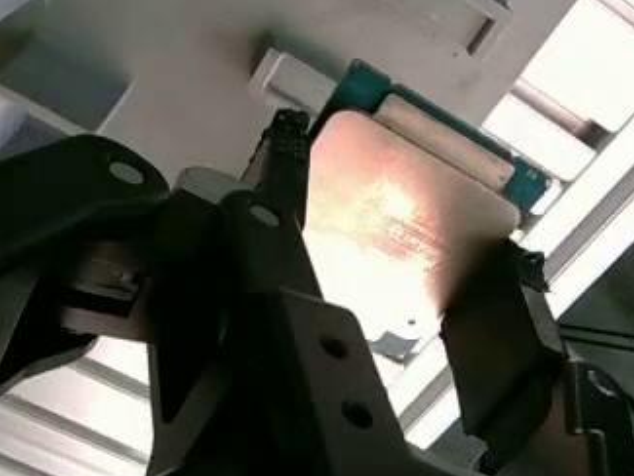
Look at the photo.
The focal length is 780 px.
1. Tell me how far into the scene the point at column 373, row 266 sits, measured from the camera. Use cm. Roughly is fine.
15
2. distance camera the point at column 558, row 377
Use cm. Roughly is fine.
12
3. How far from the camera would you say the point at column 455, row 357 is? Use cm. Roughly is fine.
15
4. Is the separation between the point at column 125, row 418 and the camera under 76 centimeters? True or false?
true
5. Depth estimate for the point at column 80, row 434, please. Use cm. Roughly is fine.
36
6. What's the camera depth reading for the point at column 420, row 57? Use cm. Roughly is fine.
25
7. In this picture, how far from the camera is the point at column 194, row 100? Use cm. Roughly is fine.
26
